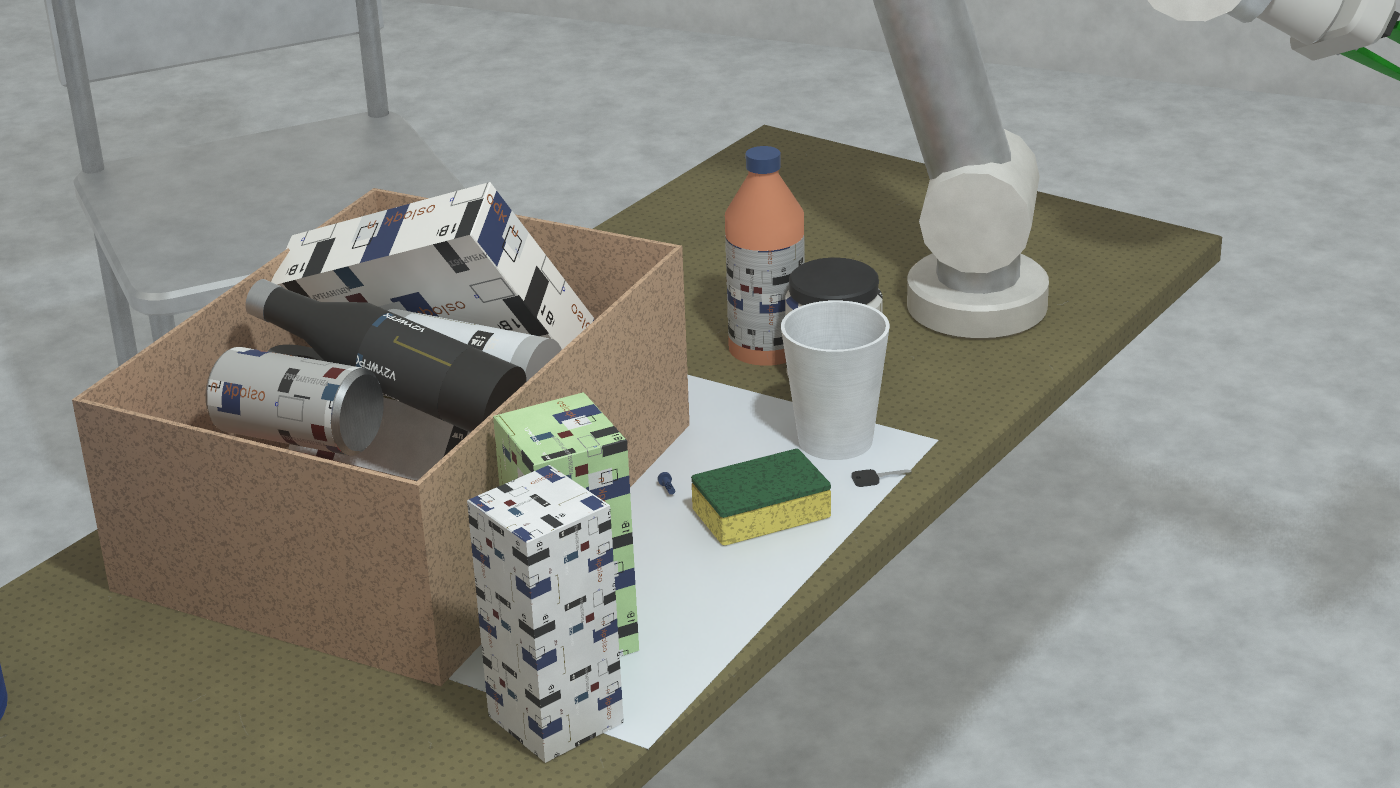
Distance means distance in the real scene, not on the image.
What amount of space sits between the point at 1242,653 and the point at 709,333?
95.6 cm

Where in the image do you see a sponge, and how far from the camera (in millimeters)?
(761,496), 1768 millimeters

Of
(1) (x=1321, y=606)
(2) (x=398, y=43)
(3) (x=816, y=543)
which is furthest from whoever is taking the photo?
(2) (x=398, y=43)

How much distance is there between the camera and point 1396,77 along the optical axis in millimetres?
1947

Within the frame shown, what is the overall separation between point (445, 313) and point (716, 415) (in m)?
0.264

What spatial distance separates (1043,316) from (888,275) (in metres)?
0.169

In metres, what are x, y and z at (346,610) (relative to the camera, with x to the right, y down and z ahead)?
(-0.255, 0.156, 1.631)

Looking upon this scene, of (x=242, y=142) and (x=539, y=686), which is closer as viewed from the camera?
(x=539, y=686)

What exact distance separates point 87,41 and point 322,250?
3.716ft

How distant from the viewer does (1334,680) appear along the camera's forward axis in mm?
2638

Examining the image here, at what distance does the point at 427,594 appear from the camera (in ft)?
5.200

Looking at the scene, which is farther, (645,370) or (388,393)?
(645,370)

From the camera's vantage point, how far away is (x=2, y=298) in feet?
11.852

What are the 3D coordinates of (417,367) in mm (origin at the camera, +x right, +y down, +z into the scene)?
(-211, -20, 1689)

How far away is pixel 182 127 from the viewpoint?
13.781 ft

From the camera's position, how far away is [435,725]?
1.585 metres

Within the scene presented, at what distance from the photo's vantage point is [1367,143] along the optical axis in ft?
12.988

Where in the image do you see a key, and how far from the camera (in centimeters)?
(874,477), 184.3 centimeters

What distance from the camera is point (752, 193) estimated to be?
6.415ft
